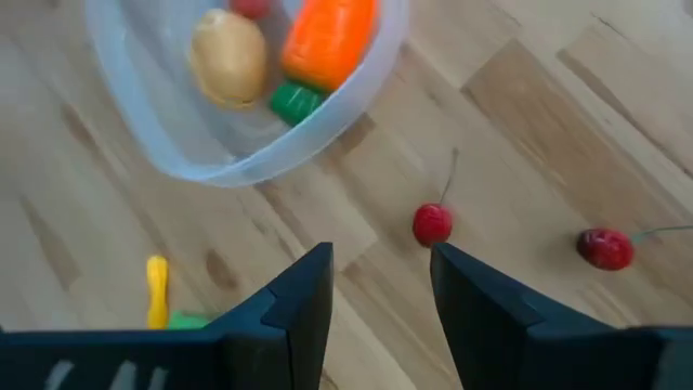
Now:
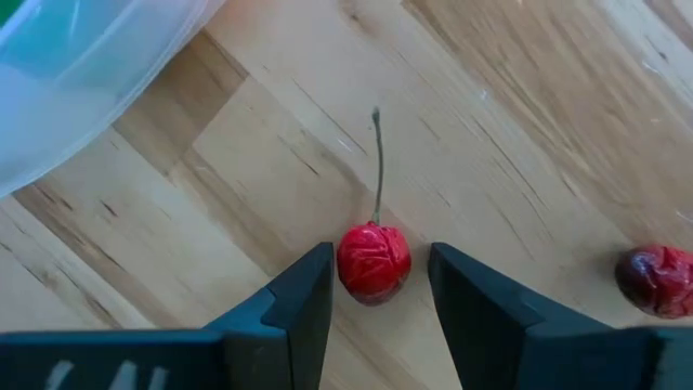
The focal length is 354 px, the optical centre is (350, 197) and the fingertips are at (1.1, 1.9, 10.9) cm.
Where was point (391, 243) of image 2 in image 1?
[444, 216]
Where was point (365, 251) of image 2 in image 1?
[429, 215]
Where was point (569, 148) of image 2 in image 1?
[552, 170]
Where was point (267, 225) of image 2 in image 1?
[377, 203]
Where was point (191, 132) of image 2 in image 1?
[341, 153]
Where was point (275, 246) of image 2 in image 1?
[380, 215]
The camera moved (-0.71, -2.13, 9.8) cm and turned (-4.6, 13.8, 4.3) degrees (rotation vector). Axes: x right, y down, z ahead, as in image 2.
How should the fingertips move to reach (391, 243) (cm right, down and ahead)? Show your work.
Same point in image 1: (444, 216)
Lens distortion: small
Corrected for the turn = (444, 216) rotated by (4.6, -13.8, -4.3) degrees = (357, 184)
Shift in y = 184 - 243 = -59 px
Pixels from centre = 184 - 197 = -13 px
Depth = (focal length * move down - pixels from centre * move ahead) / shift = (354 * (-2.13) - (-13) * 9.8) / (-59) = (-754.02 - (-127.4)) / (-59) = -626.62 / (-59) = 10.6 cm
Right of the camera = (x - centre x) * depth / focal length = (391 - 350) * 10.6 / 354 = 1.2 cm
Down from the camera = (y - centre y) * depth / focal length = (243 - 197) * 10.6 / 354 = 1.4 cm
Offset = (right, down, depth) - fingertips = (1.2, 1.4, 10.6) - (1.1, 1.9, 10.9) = (0.1, -0.5, -0.3) cm
Between the fingers? yes
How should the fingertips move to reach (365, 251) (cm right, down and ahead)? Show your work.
Same point in image 1: (429, 215)
Lens distortion: small
Corrected for the turn = (429, 215) rotated by (4.6, -13.8, -4.3) degrees = (343, 184)
Shift in y = 184 - 251 = -67 px
Pixels from centre = 184 - 197 = -13 px
Depth = (focal length * move down - pixels from centre * move ahead) / shift = (354 * (-2.13) - (-13) * 9.8) / (-67) = (-754.02 - (-127.4)) / (-67) = -626.62 / (-67) = 9.4 cm
Right of the camera = (x - centre x) * depth / focal length = (365 - 350) * 9.4 / 354 = 0.4 cm
Down from the camera = (y - centre y) * depth / focal length = (251 - 197) * 9.4 / 354 = 1.4 cm
Offset = (right, down, depth) - fingertips = (0.4, 1.4, 9.4) - (1.1, 1.9, 10.9) = (-0.7, -0.5, -1.5) cm
Between the fingers? yes
